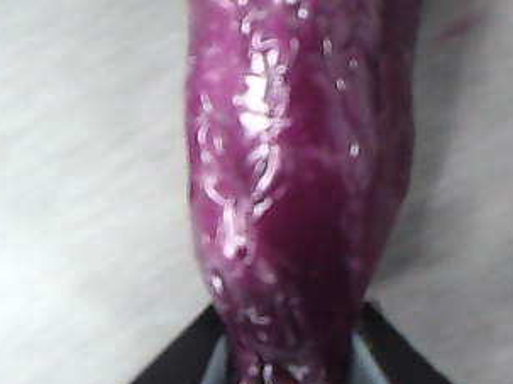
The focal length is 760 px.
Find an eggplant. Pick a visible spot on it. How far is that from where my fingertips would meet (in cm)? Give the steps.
Where the fingertips would meet: pixel (290, 320), depth ≈ 13.4 cm
Eggplant: pixel (303, 93), depth ≈ 9.7 cm
Forward = object depth − fingertip depth = 9.7 − 13.4 = -3.7 cm
Right of the fingertips ≈ 0.2 cm
Down from the fingertips ≈ -3.6 cm
Distance = √(forward² + right² + down²) = √((-3.7)² + 0.2² + (-3.6)²) = 5.2 cm
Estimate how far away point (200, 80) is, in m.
0.102
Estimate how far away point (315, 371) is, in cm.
11.0
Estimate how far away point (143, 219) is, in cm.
13.9
